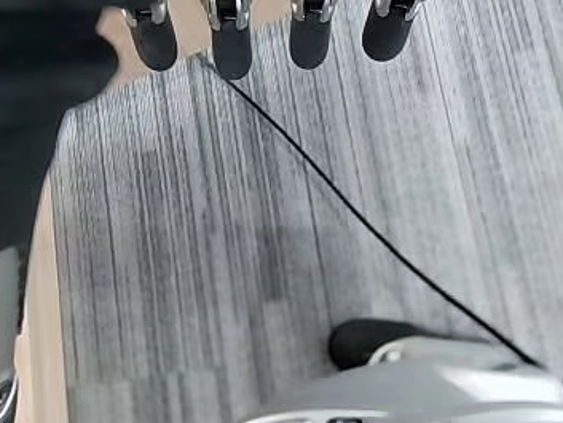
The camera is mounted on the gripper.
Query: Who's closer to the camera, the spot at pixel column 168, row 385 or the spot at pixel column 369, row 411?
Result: the spot at pixel column 369, row 411
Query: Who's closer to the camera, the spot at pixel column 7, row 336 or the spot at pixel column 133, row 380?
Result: the spot at pixel column 7, row 336
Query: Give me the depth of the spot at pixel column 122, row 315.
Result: 64 cm
